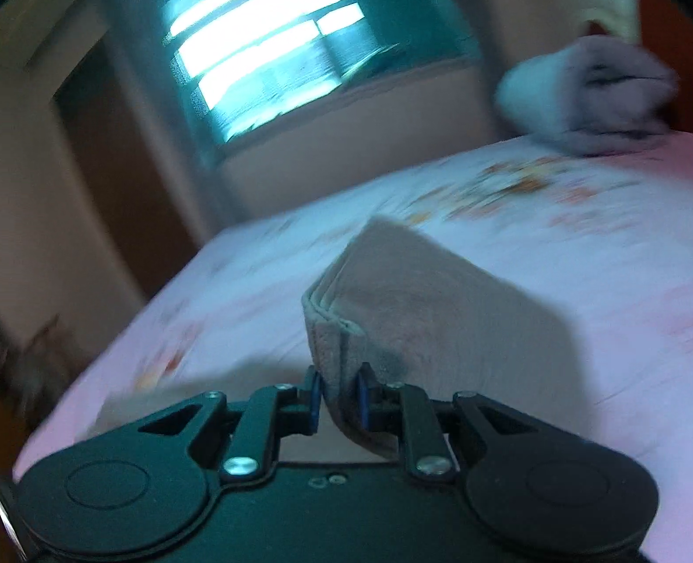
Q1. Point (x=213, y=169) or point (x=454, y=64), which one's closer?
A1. Looks like point (x=454, y=64).

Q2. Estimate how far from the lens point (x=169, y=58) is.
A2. I'd estimate 1.40 m.

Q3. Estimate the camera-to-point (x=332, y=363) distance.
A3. About 0.12 m from the camera.

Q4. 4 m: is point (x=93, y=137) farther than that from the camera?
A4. No

